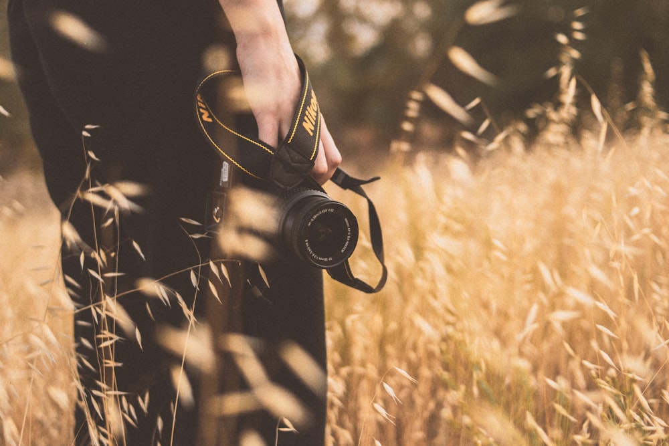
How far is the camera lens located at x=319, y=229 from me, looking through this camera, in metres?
0.609 m
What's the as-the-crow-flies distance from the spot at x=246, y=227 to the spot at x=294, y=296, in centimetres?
9.8 cm
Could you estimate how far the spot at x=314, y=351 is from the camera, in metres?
0.682 m
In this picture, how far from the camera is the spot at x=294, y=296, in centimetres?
66.6 cm
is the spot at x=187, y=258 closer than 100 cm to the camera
Yes
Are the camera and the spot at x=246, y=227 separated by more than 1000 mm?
No
